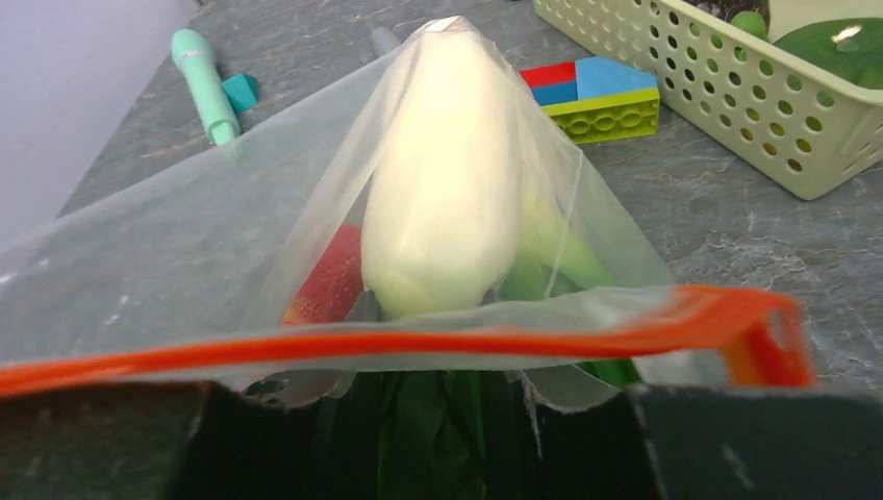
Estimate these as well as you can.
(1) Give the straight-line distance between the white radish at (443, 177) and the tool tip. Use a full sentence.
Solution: The distance separating the white radish at (443, 177) from the fingertips is 4.3 centimetres.
